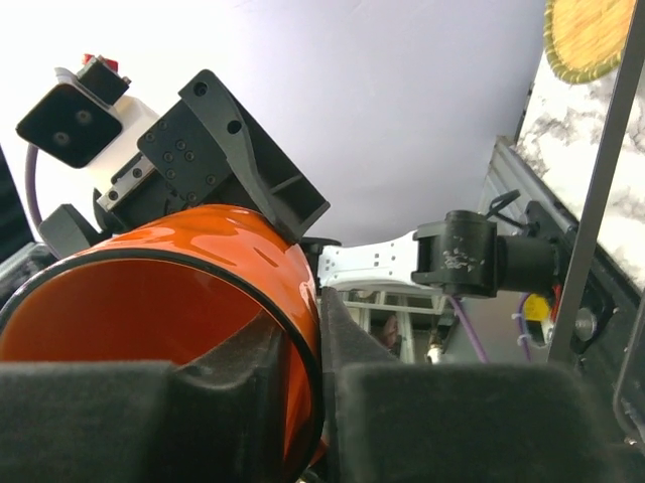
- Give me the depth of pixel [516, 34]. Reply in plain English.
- That's 55.6 centimetres.
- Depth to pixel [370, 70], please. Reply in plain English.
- About 60.6 centimetres.
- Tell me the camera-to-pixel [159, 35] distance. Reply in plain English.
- Close to 59.9 centimetres.
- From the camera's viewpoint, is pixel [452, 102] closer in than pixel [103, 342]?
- No.
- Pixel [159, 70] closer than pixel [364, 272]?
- No.
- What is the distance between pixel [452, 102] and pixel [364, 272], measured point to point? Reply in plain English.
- Approximately 32.3 centimetres.
